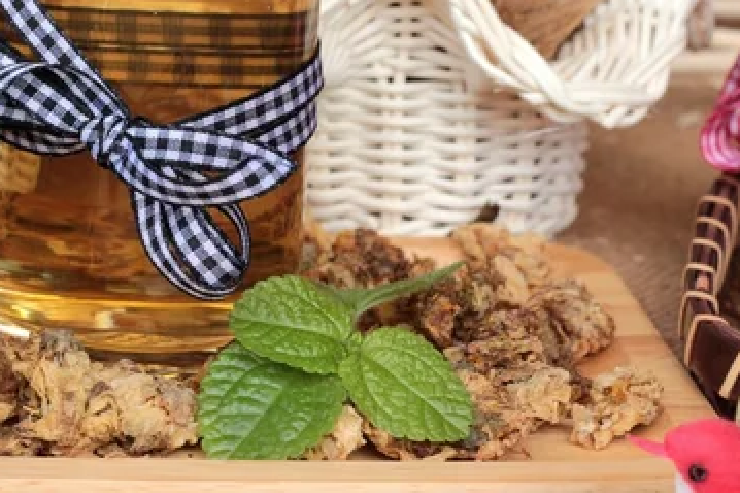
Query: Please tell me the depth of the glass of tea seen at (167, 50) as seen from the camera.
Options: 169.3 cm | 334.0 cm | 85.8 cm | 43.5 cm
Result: 43.5 cm
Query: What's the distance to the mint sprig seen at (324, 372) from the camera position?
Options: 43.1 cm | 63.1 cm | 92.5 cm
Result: 43.1 cm
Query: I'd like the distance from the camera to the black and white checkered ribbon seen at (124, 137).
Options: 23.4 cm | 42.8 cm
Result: 42.8 cm
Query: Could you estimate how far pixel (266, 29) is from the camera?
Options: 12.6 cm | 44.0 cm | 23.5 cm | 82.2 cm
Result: 44.0 cm
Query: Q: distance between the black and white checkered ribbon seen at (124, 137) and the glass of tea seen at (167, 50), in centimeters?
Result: 1.8 cm.
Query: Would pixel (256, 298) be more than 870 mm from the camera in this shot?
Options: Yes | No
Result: No
